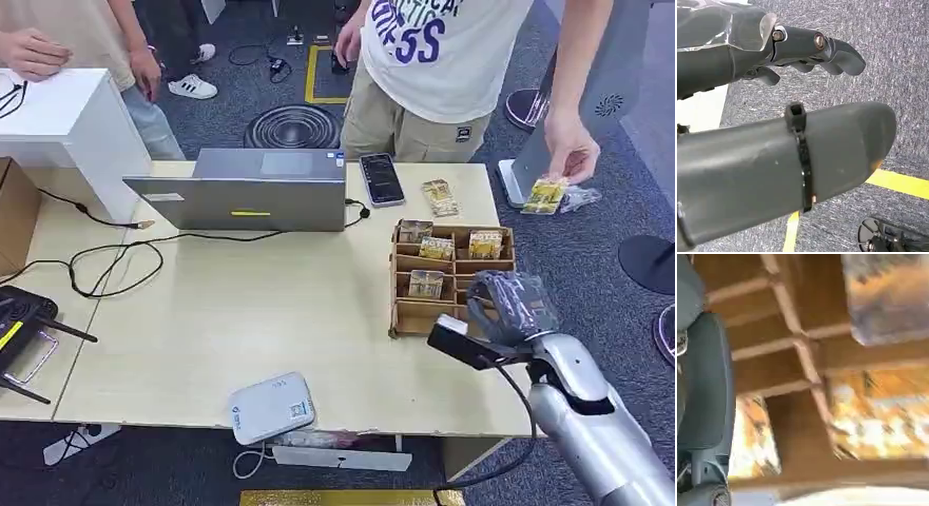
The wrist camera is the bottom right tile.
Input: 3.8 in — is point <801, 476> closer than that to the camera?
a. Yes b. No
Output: b
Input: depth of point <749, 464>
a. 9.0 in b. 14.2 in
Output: a
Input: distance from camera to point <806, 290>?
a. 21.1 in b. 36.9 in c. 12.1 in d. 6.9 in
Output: d
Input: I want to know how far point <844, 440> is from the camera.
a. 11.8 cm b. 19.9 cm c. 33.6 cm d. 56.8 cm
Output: b
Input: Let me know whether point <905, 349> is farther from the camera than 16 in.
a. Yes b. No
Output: b
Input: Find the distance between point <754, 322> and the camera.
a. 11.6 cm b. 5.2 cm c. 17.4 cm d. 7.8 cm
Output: c
